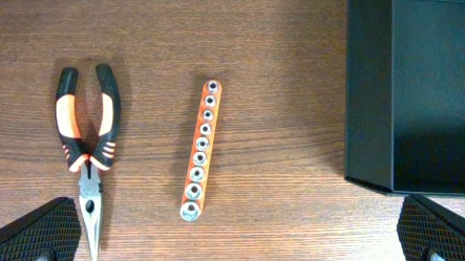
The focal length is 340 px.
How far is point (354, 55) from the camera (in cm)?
31.0
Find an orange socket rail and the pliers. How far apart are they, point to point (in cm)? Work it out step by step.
Orange socket rail: at (209, 108), depth ≈ 30.1 cm
Pliers: at (85, 162), depth ≈ 28.8 cm
Gap across the image ≈ 11.4 cm
Depth gap = 30.1 − 28.8 = 1.3 cm
Distance = √(gap across the image² + depth gap²) = √(11.4² + 1.3²) = 11.5 cm
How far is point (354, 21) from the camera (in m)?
0.314
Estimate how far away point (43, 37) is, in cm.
31.4
